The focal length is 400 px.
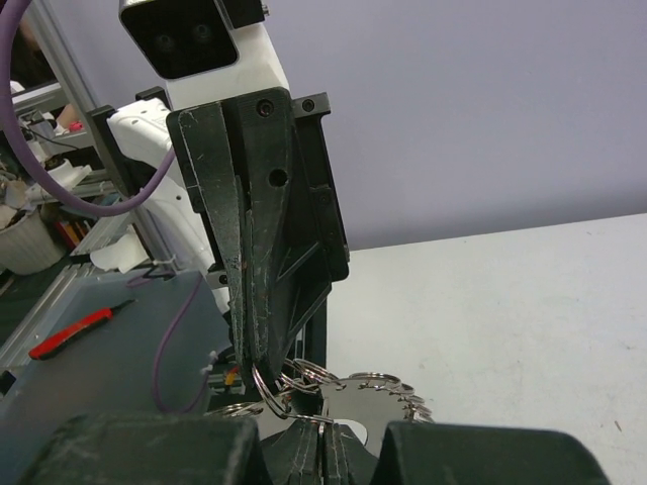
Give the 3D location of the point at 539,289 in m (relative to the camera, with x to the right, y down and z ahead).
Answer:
(0.340, 0.076, 0.617)

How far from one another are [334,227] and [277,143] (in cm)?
5.0

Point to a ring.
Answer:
(271, 396)

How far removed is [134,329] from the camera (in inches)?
27.54

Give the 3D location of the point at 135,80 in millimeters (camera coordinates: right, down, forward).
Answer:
(-292, -253, 620)

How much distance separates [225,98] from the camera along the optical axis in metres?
0.169

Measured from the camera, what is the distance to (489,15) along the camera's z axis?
58.6cm

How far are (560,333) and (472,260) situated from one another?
7.49 inches

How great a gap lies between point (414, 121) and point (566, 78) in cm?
24.8

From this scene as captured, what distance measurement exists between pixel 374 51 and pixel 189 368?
0.571 m

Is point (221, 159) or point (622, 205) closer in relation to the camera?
point (221, 159)

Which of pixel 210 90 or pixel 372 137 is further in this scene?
pixel 372 137

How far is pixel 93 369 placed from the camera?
2.117 feet

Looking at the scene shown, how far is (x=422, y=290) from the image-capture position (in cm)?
66.2

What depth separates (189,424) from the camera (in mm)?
38

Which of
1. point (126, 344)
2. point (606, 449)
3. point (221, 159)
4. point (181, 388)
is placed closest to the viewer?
point (221, 159)

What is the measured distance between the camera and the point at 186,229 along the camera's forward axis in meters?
0.498

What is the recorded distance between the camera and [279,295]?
0.148m
